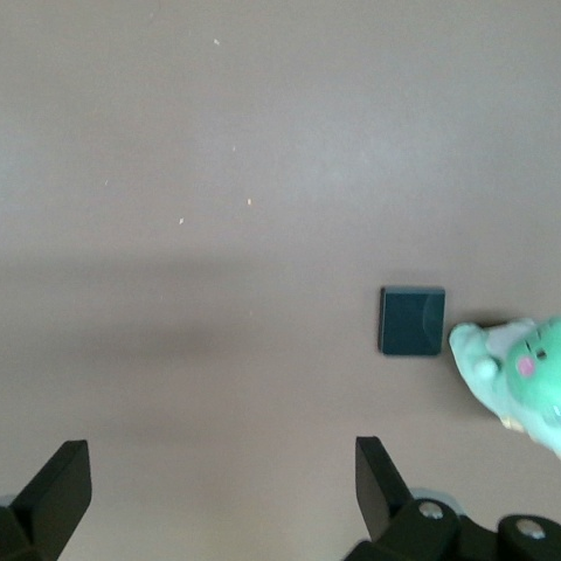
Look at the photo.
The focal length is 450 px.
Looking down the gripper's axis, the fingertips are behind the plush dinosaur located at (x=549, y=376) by 21 centimetres.
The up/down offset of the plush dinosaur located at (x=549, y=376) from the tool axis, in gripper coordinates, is 5 centimetres down.
